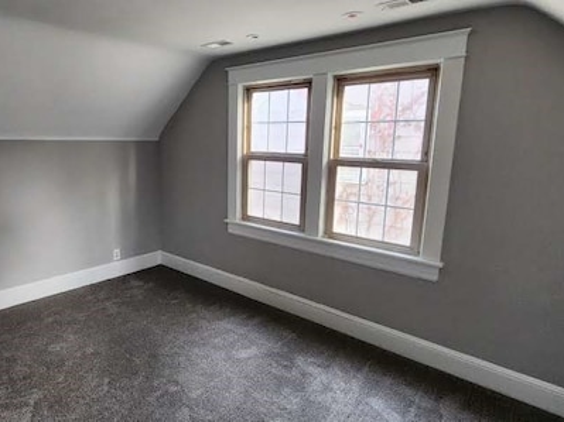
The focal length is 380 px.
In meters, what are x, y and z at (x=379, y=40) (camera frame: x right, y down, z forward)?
(0.62, -1.11, 2.57)

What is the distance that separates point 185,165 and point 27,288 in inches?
74.6

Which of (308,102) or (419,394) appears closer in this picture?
(419,394)

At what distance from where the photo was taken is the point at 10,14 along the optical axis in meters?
1.95

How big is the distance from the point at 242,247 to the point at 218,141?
1.04m

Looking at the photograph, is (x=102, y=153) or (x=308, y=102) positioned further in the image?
(x=102, y=153)

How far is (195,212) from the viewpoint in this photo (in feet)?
12.9

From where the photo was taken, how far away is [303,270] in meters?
3.20

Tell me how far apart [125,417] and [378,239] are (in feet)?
6.53

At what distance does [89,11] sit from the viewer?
6.54 feet

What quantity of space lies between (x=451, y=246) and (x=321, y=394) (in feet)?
3.97

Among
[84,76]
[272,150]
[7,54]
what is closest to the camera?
[7,54]

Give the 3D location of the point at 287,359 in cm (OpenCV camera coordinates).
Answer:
(2, 101, 261)

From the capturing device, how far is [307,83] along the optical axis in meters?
3.02

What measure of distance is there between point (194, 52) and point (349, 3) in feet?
4.97

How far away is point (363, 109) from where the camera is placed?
278 centimetres

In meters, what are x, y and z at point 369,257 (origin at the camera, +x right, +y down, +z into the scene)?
(0.61, 0.33, 2.82)

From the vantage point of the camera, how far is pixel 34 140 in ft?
10.2

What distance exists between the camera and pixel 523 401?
7.75 feet

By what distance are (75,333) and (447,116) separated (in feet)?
9.75

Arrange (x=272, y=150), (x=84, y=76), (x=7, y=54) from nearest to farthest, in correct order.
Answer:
1. (x=7, y=54)
2. (x=84, y=76)
3. (x=272, y=150)

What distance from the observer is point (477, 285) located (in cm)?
246

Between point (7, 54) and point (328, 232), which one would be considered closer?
point (7, 54)
